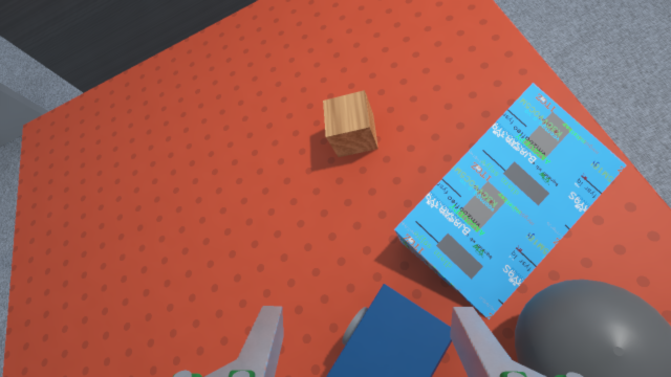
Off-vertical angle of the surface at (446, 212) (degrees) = 67 deg
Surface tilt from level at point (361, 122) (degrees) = 0 deg
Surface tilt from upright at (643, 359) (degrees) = 76 deg
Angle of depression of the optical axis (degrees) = 62 deg
